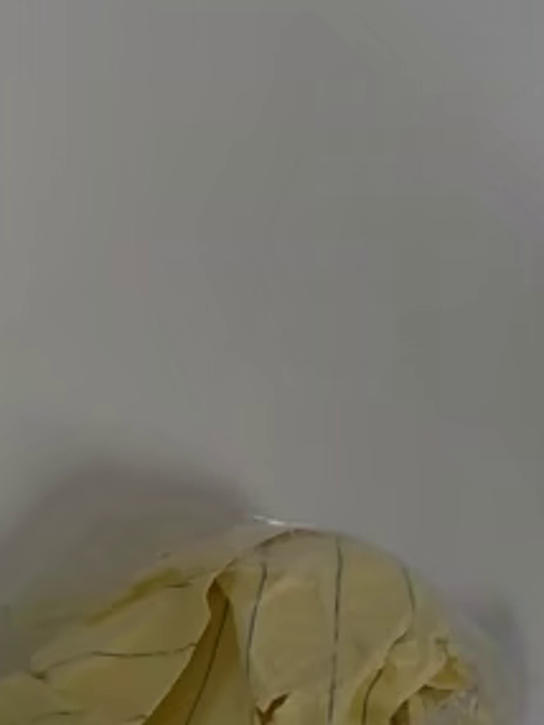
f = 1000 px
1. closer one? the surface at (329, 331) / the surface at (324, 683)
Closer: the surface at (324, 683)
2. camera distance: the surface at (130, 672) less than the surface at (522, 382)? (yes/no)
Yes
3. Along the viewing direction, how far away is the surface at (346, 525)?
Looks like 5.8 inches.
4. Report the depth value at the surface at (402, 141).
That's 6.5 inches.
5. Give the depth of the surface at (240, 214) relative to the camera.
The camera is 6.0 inches from the surface at (240, 214).
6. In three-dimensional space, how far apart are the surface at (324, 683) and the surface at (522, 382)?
Straight line: 3.4 inches.
